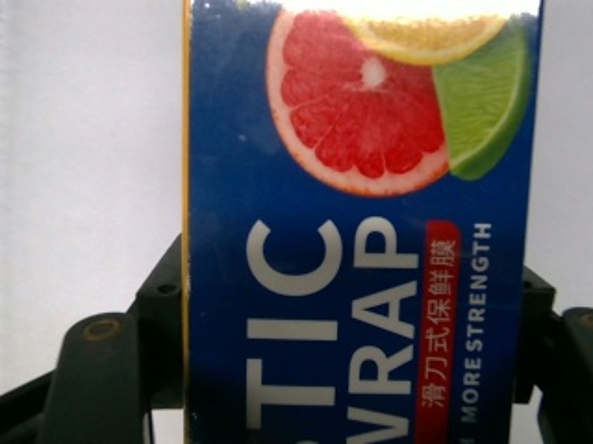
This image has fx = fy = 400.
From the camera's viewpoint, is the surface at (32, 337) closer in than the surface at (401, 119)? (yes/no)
No
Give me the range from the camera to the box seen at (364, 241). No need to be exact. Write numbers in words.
Two inches
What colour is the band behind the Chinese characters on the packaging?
The Chinese characters are printed on a red band.
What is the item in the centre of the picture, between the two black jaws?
A blue box of cling wrap
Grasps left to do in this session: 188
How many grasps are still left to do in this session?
There are 188 grasps left to do.
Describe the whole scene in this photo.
A blue cling wrap box with citrus fruit pictures and sideways lettering fills the middle of the view. Black gripper parts appear on either side of it near the bottom. The background is plain and whitish.
